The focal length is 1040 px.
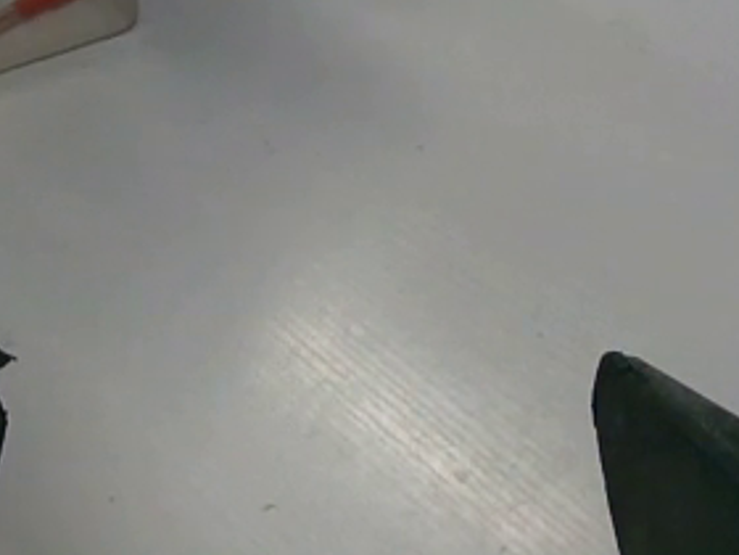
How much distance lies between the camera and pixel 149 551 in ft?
1.465

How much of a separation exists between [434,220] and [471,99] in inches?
2.56

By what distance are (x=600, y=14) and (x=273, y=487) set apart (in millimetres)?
269

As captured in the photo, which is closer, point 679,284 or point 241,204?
point 679,284

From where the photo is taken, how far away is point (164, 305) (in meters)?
0.493

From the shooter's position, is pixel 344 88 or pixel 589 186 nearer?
pixel 589 186

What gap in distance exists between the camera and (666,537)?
0.389 feet

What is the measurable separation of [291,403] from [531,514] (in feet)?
0.374

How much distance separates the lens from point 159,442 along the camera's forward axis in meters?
0.465

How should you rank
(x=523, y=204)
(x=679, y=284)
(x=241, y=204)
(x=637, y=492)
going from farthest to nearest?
1. (x=241, y=204)
2. (x=523, y=204)
3. (x=679, y=284)
4. (x=637, y=492)

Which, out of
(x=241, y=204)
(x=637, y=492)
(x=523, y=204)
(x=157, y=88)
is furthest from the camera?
(x=157, y=88)

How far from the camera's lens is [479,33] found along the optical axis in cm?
50.9

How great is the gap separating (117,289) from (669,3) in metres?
0.297

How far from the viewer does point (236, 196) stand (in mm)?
506

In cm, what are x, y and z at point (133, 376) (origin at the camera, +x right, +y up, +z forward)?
(-11.0, -4.6, 48.2)

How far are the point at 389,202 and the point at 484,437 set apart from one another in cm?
12.0

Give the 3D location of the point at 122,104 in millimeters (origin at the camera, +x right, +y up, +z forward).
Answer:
(-132, 92, 547)

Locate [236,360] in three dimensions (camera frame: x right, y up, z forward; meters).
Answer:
(-0.061, -0.038, 0.472)

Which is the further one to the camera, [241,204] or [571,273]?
[241,204]

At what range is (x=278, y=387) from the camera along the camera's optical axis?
18.17 inches

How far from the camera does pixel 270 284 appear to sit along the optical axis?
483mm

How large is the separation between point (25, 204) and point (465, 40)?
243 mm

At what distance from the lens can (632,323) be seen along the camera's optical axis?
1.424 feet
